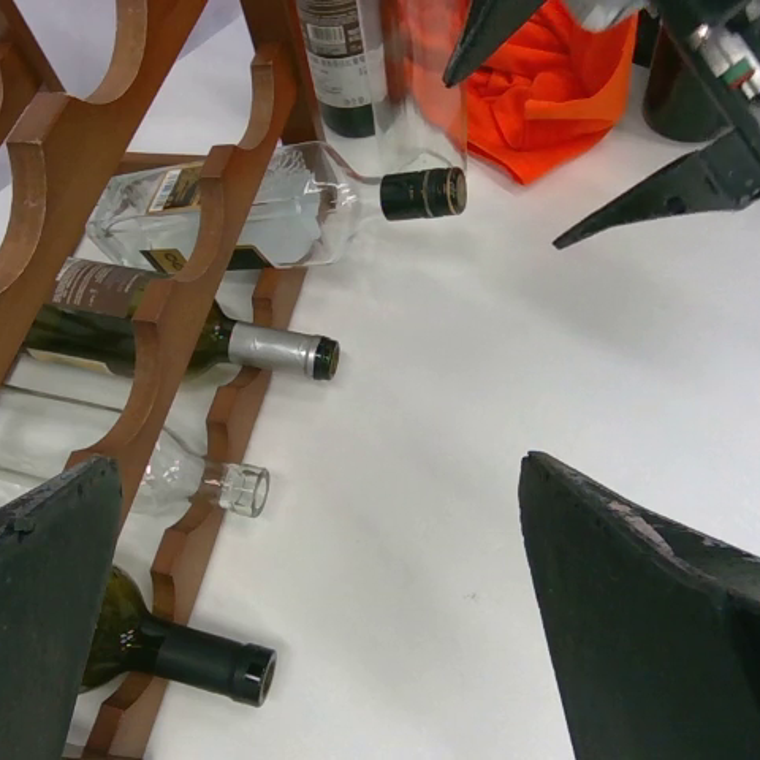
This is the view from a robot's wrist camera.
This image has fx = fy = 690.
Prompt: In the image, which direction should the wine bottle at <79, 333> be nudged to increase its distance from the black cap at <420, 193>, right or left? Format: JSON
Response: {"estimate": "left"}

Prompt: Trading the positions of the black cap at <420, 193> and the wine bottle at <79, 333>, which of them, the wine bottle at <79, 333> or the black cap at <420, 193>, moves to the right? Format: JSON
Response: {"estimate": "the wine bottle"}

